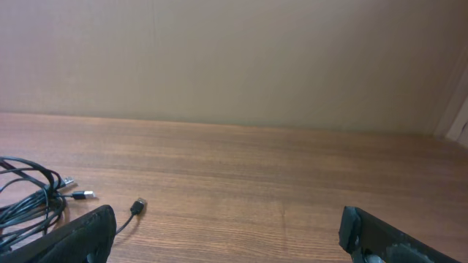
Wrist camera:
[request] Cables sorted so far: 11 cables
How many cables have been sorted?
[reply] So far, 11 cables have been sorted.
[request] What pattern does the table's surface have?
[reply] It has a wood grain with fine streaks running across it.
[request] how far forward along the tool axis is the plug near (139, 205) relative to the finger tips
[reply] Still 19.6cm.
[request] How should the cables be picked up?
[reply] Grip them gently near a connector and lift slowly so they don't tangle or get pinched.
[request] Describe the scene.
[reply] A mostly empty brown wooden surface sits in front of a plain beige wall or panel. A bundle of dark cables with connectors lies at the left, and two black gripper fingers reach in from the bottom.
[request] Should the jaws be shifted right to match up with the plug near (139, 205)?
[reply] no
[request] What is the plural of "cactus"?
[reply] Cacti or cactuses
